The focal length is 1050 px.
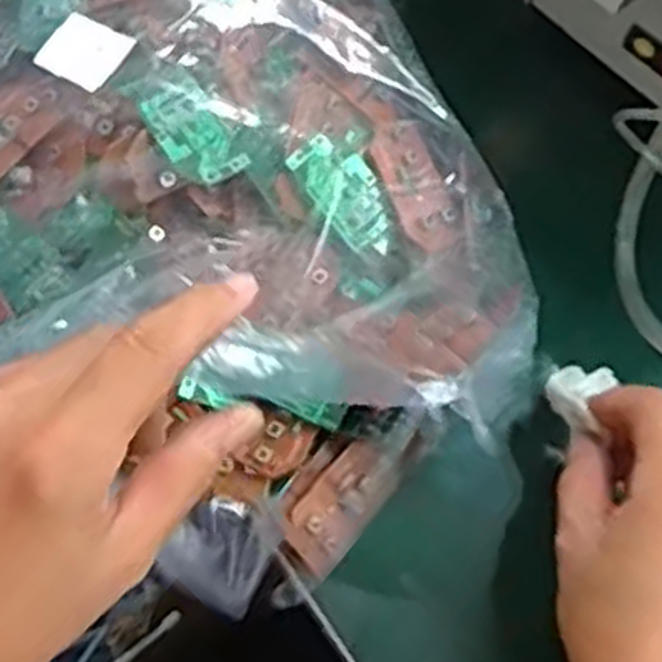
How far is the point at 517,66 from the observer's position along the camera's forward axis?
0.56m

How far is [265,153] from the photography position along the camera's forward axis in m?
0.45

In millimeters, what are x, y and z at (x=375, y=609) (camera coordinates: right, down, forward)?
(18, 118, 470)

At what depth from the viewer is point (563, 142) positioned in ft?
1.80

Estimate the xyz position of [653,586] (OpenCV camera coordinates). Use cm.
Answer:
(11.2, 8.8, 39.1)

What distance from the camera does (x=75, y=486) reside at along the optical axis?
0.902ft

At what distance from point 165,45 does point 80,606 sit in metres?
0.25

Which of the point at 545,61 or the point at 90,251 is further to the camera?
the point at 545,61

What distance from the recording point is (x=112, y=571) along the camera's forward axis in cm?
29.7

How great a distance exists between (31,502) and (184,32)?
0.825 ft

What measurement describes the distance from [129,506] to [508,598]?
275 mm

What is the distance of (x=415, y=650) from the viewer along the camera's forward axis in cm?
47.1

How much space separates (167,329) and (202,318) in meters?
0.01

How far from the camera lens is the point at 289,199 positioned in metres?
0.46

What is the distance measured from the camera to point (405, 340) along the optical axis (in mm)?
464

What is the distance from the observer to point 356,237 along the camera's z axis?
46.6 cm

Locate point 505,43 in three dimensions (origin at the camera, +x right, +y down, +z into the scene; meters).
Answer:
(0.094, -0.155, 0.564)

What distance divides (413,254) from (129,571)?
0.22 metres

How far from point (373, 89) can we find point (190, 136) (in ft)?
0.31
